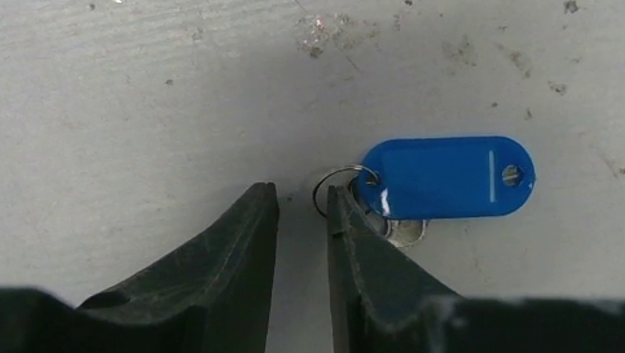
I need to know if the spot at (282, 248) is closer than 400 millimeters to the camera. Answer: yes
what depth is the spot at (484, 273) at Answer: 162 millimeters
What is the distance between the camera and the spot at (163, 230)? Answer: 152 millimeters
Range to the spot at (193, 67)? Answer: 143 millimeters
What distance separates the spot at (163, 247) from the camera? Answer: 153 millimeters
